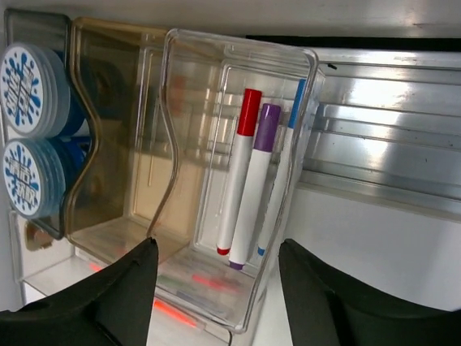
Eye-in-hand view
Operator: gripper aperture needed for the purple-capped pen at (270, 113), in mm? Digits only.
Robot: 14
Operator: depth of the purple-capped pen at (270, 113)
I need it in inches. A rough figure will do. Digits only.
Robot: 8
